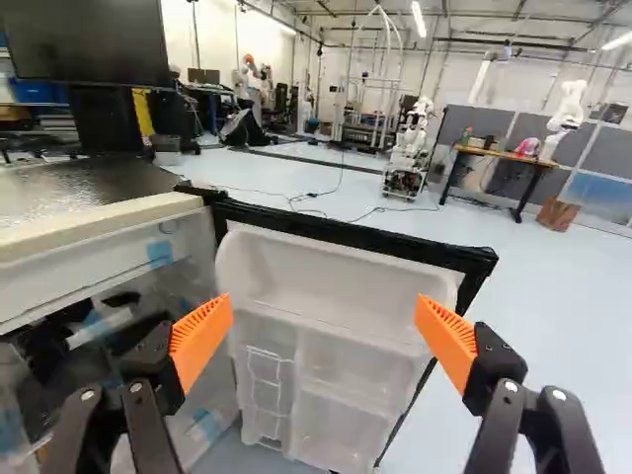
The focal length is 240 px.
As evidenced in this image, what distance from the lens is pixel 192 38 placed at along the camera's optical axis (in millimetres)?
5279

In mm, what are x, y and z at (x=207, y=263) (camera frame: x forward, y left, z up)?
(464, 234, -33)

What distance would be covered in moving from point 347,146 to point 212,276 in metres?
6.852

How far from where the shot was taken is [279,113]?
8.132m

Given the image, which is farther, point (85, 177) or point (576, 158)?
point (576, 158)

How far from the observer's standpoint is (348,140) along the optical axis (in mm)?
6649

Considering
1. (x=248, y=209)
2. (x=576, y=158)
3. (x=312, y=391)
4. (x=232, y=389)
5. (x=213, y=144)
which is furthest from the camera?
(x=213, y=144)

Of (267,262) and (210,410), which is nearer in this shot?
(267,262)

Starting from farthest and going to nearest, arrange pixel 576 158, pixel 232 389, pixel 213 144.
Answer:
pixel 213 144, pixel 576 158, pixel 232 389

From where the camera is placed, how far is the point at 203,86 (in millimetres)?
5391

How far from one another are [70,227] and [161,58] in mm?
3799

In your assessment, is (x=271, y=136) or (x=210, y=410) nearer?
(x=210, y=410)

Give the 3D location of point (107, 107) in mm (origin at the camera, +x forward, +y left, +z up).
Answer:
(2756, 2648, 1681)

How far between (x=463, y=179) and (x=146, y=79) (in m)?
4.397

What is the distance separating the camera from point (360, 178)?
165.71 inches

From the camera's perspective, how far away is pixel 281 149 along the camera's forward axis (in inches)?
221.42

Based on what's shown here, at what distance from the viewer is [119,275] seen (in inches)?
16.54

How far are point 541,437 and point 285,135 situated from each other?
8.364 meters

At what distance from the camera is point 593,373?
3.834ft

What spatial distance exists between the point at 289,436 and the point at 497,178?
396.5 cm

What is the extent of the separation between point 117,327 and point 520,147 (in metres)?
4.153

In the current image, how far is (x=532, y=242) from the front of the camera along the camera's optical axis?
2.508 meters

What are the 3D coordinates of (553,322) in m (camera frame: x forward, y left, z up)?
(1.475, -1.443, -0.483)
